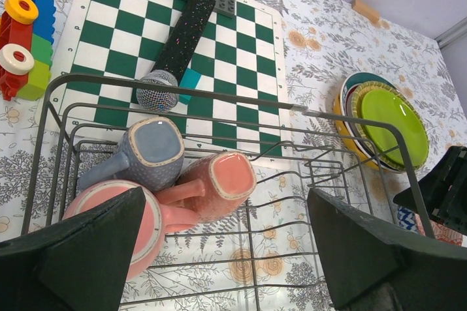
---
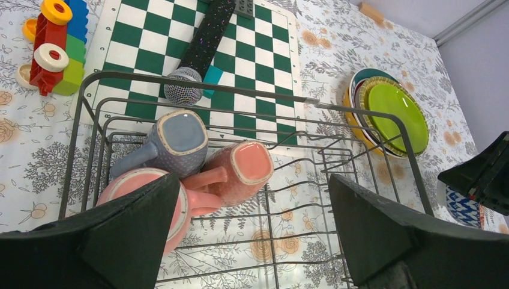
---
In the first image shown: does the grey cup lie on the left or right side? left
